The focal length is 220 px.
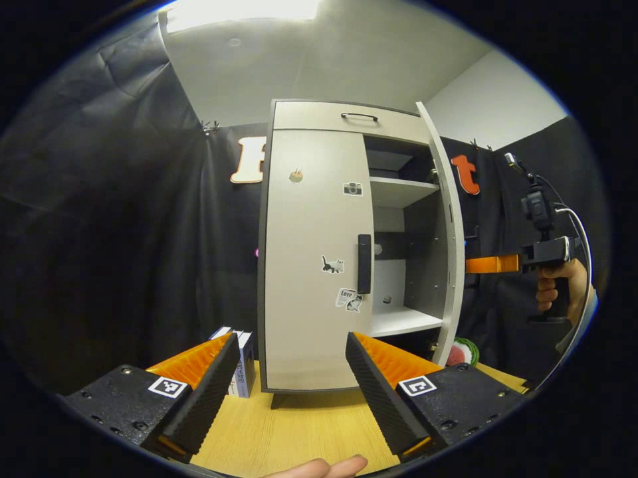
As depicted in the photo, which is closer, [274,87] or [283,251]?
[283,251]

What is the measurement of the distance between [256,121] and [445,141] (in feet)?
3.79

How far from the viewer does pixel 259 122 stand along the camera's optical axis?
3.136 feet

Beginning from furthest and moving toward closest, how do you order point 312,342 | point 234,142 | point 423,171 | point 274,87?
point 274,87
point 234,142
point 423,171
point 312,342

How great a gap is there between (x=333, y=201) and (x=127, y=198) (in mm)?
559

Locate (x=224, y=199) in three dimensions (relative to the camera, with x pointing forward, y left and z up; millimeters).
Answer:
(884, 424, 208)

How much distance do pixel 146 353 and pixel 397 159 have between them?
3.962 ft

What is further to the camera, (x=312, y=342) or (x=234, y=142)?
(x=234, y=142)

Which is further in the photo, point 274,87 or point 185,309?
point 274,87

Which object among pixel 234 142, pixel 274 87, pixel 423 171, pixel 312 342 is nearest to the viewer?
pixel 312 342

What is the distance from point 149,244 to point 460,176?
4.561 ft

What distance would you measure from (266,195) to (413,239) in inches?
22.73

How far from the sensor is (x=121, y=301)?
370 mm

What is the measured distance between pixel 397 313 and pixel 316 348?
361mm

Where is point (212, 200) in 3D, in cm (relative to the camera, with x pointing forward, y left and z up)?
(87.5, 48.2, 20.4)

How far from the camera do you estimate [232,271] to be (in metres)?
0.86

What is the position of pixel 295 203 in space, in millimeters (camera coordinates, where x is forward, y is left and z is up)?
(468, 52, 91)

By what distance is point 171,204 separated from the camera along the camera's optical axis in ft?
2.18

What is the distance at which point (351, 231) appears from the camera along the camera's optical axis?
18.60 inches

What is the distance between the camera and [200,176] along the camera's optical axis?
86.5 centimetres

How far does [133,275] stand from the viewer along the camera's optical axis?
0.44 meters

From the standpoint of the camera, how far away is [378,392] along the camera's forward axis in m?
0.07

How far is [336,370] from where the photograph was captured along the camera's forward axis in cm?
44.0
